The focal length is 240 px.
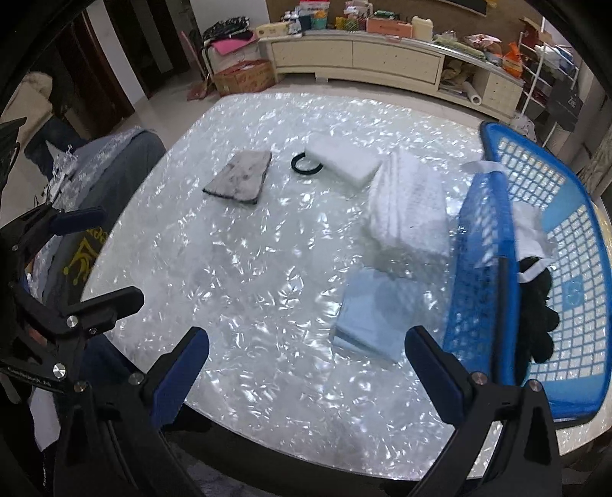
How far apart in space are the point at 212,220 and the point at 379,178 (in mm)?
219

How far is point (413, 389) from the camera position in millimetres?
185

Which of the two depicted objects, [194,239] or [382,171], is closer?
[382,171]

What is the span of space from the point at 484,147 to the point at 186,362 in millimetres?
250

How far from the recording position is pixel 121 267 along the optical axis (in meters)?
0.279

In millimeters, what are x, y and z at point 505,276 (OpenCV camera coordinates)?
(106, 9, 93)

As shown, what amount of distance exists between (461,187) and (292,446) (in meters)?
0.388

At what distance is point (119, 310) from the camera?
9.5 centimetres

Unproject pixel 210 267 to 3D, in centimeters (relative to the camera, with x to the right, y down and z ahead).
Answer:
(-11.6, 0.8, 26.3)

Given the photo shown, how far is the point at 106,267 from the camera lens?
282 mm

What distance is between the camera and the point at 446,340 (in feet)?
0.610

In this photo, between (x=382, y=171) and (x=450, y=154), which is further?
(x=450, y=154)

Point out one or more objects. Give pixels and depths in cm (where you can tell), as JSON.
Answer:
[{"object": "blue plastic basket", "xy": [554, 267]}, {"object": "folded white towel", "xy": [408, 202], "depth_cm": 23.3}, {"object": "grey cloth", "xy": [240, 177], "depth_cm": 30.7}, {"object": "black ring", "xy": [304, 164]}, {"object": "white sponge block", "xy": [345, 161], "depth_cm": 28.2}, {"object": "folded light blue cloth", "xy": [373, 317], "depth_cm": 21.7}]

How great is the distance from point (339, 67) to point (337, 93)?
231 mm

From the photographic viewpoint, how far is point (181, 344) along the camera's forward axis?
0.279ft

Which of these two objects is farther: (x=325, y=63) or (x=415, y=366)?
(x=325, y=63)

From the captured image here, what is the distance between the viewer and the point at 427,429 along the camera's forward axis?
163mm

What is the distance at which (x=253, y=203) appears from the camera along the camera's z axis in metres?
0.291
